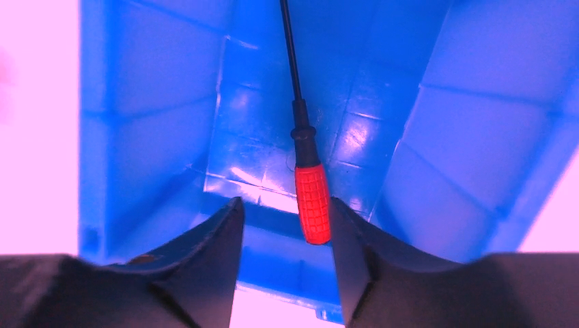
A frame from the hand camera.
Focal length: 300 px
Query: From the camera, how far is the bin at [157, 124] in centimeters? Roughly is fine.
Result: 13 centimetres
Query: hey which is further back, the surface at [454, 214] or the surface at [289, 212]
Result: The surface at [289, 212]
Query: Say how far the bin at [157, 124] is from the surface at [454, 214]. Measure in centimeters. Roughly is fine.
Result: 13 centimetres
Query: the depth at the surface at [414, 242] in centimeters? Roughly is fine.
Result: 15 centimetres
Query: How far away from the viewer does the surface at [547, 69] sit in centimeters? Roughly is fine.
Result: 9 centimetres
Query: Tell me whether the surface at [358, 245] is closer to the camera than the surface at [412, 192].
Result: Yes
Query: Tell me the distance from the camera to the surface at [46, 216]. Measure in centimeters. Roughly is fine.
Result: 24 centimetres
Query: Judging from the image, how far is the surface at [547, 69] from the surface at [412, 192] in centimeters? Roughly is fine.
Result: 9 centimetres
